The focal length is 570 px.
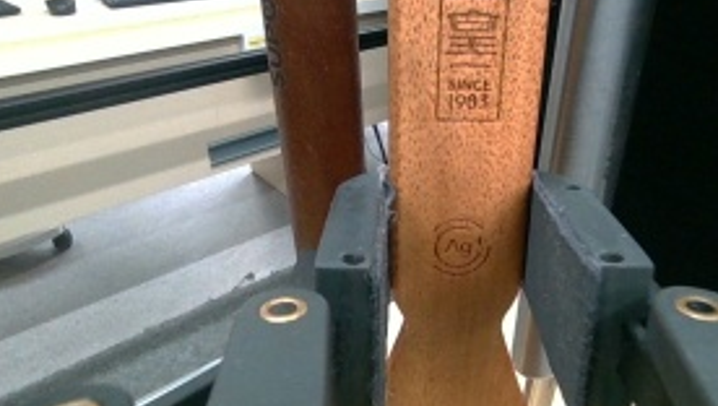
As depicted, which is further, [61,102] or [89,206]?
[89,206]

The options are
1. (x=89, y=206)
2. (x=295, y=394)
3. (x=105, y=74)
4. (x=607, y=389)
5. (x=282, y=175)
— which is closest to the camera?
(x=295, y=394)

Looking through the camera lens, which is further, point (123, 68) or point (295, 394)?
point (123, 68)

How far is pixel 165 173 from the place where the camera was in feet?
4.616

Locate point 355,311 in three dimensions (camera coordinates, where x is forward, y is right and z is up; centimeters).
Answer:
(7.6, 0.0, -1.4)

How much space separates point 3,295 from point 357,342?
180.9 centimetres

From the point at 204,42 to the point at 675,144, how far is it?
1.026 m

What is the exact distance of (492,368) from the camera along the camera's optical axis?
10.2 centimetres

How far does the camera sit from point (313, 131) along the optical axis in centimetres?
11.2

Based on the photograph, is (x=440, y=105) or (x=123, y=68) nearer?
(x=440, y=105)

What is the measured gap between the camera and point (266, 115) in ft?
4.904

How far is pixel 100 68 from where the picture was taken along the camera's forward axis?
3.935 ft

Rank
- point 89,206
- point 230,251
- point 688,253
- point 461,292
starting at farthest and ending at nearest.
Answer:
1. point 230,251
2. point 89,206
3. point 688,253
4. point 461,292

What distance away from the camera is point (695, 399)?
2.17 inches

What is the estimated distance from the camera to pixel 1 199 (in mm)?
1230

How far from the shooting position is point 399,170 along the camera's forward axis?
0.097 m

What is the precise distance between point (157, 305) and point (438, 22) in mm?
1565

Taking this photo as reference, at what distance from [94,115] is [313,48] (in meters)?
1.302

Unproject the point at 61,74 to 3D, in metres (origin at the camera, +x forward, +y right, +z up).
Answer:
(1.158, -0.590, 0.257)

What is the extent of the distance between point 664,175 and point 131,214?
1.601m

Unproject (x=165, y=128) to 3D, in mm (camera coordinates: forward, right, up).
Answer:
(1363, -454, 176)

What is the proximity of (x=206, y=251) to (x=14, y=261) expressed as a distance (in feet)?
1.820

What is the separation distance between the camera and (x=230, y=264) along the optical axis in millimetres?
1667
